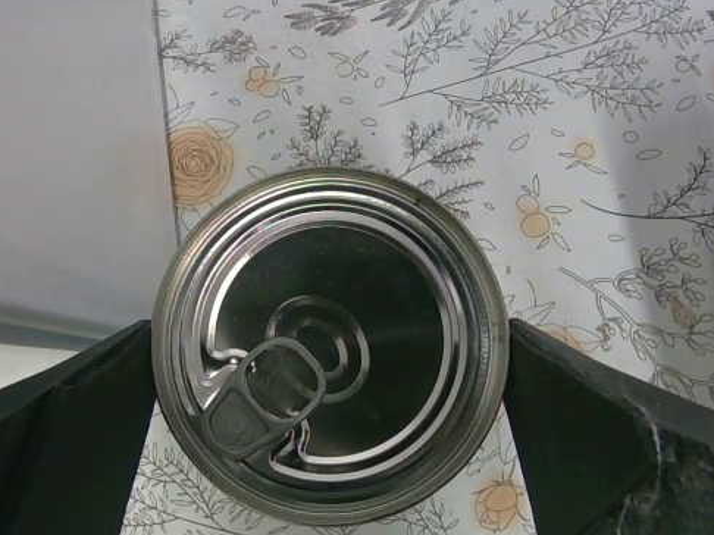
(1) Quick one: depth of the spot at (x=290, y=28)? In cm, please. Digits only.
Solution: 27.5
(2) What is the depth value of the spot at (x=553, y=491)? In cm, please. Digits only.
Solution: 11.4
(3) Does the spot at (x=670, y=522) lie farther from the camera than the spot at (x=475, y=519)?
Solution: No.
(4) How far away from the viewer does the spot at (x=244, y=391) sit? In cm, please. Digits only.
Solution: 12.8
(5) Which is farther out, the spot at (x=479, y=65) or the spot at (x=622, y=465)?
Solution: spot at (x=479, y=65)
